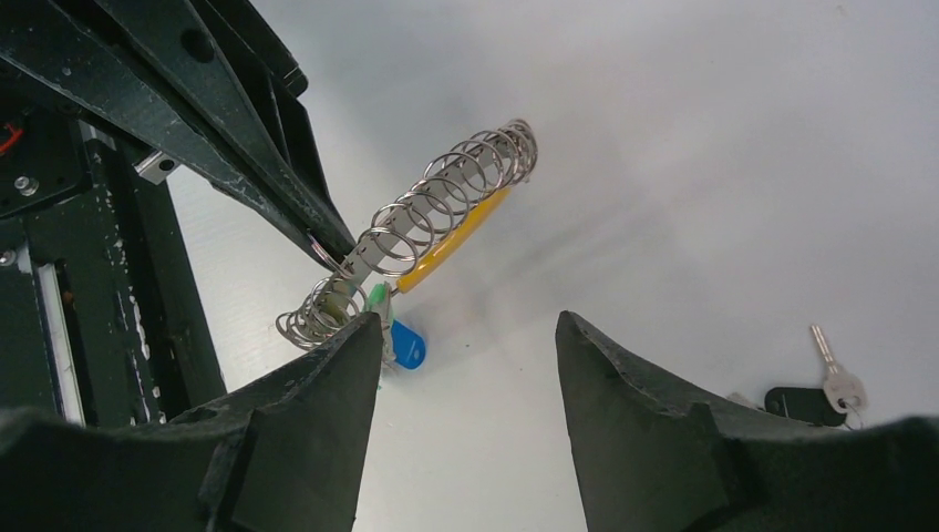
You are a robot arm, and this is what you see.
In the pointing direction, the distance still to close between the jaws and the blue tag is 2.6 inches.
Measured sideways from the fingers, the position of the coil is 0.3 inches right.
In the left-right direction, the blue tag is displaced from the claw by 1.5 inches left.
The approach-axis offset between the TCP and the coil is 2.3 inches.
